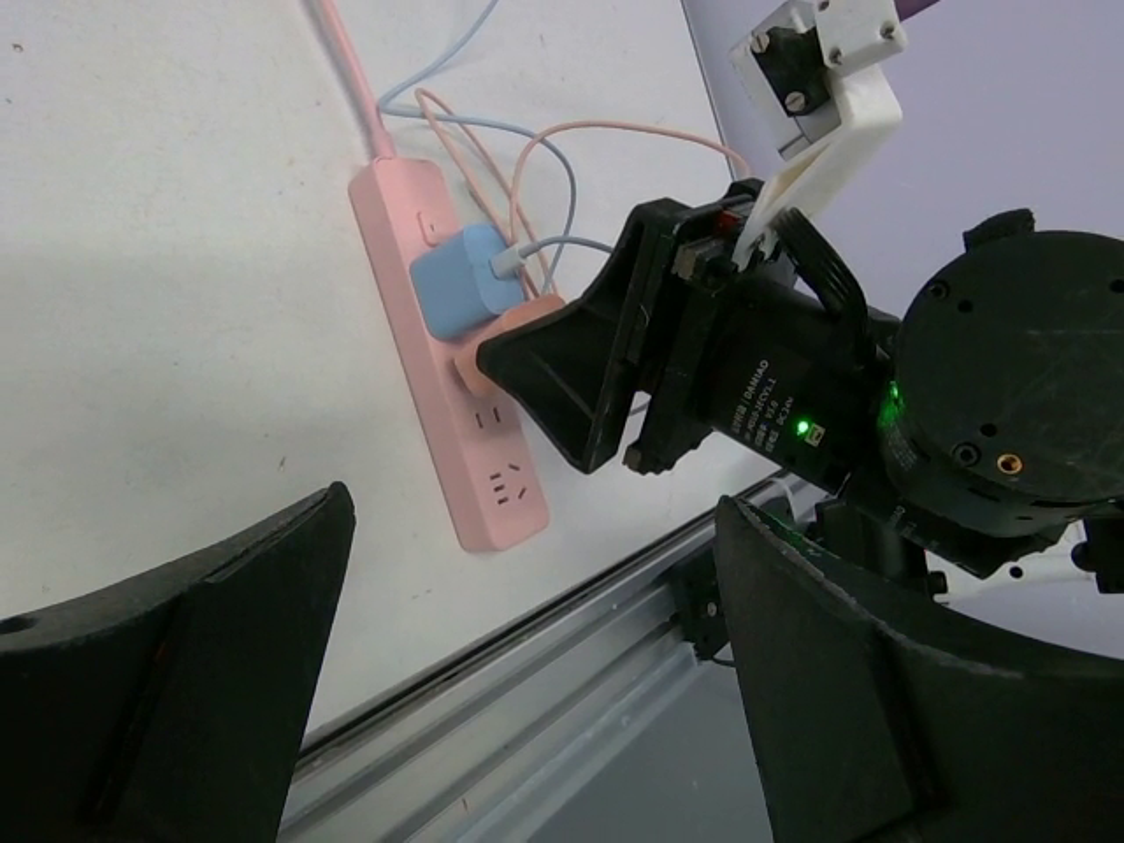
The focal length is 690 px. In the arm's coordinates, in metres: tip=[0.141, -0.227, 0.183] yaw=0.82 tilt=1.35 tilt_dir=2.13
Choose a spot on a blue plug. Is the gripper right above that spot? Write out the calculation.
Blue plug: at (459, 290)
Going straight down, the gripper lands at: (199, 573)
Gap right in the picture ≈ 0.065 m
Gap up in the picture ≈ 0.129 m
Picture right, in the arm's axes = (cos(yaw), sin(yaw)) = (cos(0.82), sin(0.82)) = (0.682, 0.731)
Picture up, in the arm's axes = (-sin(yaw), cos(yaw)) = (-0.731, 0.682)
Move = gap right × picture right + gap up × picture up = 0.065 × (0.682, 0.731) + 0.129 × (-0.731, 0.682) = (-0.050, 0.135) m
New position = tip + move = (0.141, -0.227) + (-0.050, 0.135) = (0.091, -0.092) m
Length of the move = √((-0.050)² + 0.135²) = 0.144 m
Lined up (within 0.02 m)? 0.144 ≥ 0.02, so no
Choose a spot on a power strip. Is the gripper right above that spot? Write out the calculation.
Power strip: at (399, 194)
Going straight down, the gripper lands at: (199, 573)
Gap right in the picture ≈ 0.046 m
Gap up in the picture ≈ 0.185 m
Picture right, in the arm's axes = (cos(yaw), sin(yaw)) = (cos(0.82), sin(0.82)) = (0.682, 0.731)
Picture up, in the arm's axes = (-sin(yaw), cos(yaw)) = (-0.731, 0.682)
Move = gap right × picture right + gap up × picture up = 0.046 × (0.682, 0.731) + 0.185 × (-0.731, 0.682) = (-0.104, 0.160) m
New position = tip + move = (0.141, -0.227) + (-0.104, 0.160) = (0.037, -0.067) m
Length of the move = √((-0.104)² + 0.160²) = 0.191 m
Lined up (within 0.02 m)? 0.191 ≥ 0.02, so no
